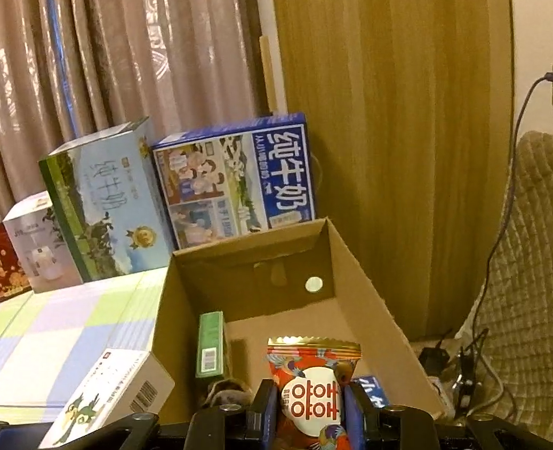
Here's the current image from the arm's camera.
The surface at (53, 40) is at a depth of 1.323 m.
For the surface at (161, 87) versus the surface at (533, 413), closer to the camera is the surface at (533, 413).
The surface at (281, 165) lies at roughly 0.699 m from the camera.
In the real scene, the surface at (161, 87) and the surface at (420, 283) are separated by 1.176 m, point to point.
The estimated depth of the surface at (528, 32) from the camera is 0.644 m.
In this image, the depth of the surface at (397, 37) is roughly 0.705 m.
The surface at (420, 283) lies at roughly 0.938 m from the camera.
